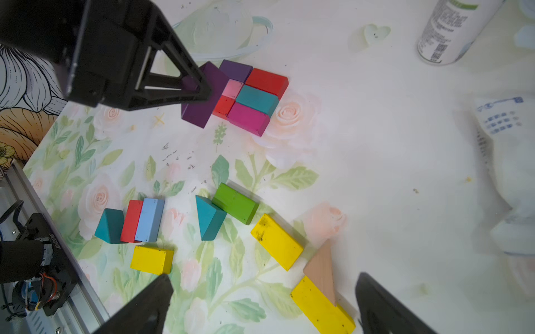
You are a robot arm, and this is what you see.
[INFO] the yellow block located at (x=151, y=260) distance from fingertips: 23.8 cm
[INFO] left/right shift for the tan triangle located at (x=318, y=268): 5.5 cm right
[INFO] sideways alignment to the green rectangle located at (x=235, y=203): 3.8 cm left
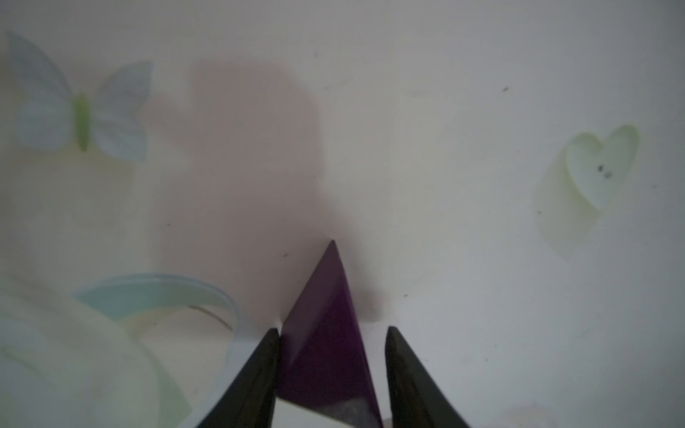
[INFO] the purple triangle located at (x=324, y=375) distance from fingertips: 1.5 cm
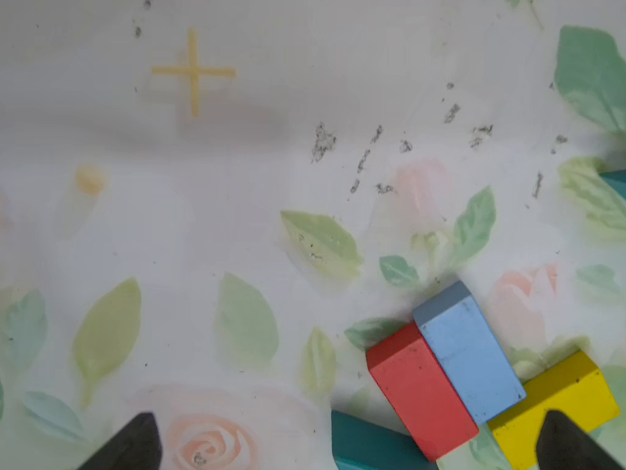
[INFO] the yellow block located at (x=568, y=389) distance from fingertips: 15.1 cm
